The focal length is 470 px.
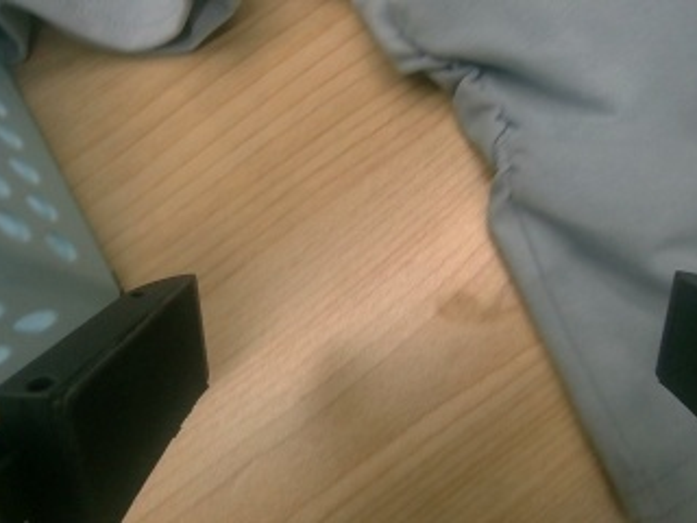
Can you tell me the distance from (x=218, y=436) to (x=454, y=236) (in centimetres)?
9.0

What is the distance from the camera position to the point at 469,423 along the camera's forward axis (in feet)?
0.41

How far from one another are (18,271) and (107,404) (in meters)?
0.08

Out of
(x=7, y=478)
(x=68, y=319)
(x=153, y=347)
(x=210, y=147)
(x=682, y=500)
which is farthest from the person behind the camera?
(x=210, y=147)

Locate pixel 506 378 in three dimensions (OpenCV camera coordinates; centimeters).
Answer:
(4.3, 3.2, 12.7)

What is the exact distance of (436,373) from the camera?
131mm

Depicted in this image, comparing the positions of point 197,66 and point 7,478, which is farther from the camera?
point 197,66

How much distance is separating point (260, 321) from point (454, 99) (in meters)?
0.09

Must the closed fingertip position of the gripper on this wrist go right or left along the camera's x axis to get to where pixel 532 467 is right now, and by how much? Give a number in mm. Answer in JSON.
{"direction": "right", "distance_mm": 31}

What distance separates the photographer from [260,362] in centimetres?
14.2

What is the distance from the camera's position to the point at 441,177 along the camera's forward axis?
0.14m

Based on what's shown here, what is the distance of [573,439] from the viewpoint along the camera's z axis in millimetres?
120

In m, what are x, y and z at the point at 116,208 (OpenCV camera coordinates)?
(-0.078, -0.018, 0.166)

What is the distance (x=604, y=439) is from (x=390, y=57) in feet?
0.43

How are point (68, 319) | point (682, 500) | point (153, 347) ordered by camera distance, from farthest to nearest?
1. point (68, 319)
2. point (682, 500)
3. point (153, 347)

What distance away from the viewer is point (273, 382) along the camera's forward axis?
0.459ft

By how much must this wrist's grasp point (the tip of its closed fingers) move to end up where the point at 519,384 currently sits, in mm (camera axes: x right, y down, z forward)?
(29, 26, 13)

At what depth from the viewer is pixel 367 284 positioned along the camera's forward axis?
0.14m

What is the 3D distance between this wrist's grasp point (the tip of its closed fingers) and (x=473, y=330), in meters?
0.03

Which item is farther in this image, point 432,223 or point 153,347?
point 432,223

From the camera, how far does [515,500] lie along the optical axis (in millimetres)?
119

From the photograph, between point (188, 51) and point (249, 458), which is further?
point (188, 51)

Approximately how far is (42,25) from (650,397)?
9.91 inches

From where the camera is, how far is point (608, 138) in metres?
0.13

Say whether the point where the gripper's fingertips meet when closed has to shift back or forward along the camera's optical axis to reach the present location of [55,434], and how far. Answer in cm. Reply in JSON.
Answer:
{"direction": "back", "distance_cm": 5.5}

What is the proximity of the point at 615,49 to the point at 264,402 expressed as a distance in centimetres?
15.0

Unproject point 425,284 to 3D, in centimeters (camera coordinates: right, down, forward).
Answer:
(2.3, 0.7, 13.8)
